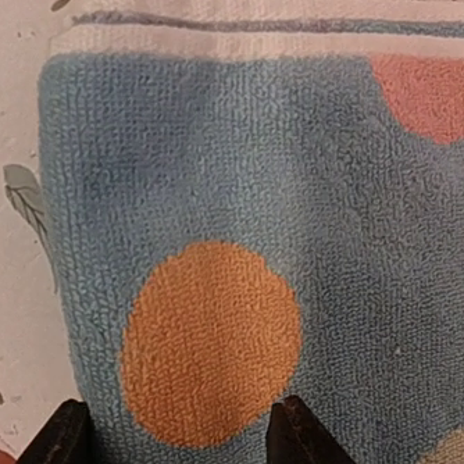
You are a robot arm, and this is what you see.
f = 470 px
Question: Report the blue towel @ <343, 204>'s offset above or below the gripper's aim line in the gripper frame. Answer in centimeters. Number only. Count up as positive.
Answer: 3.7

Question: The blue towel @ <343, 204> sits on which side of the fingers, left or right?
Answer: right

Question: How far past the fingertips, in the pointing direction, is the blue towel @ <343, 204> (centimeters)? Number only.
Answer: 2.9

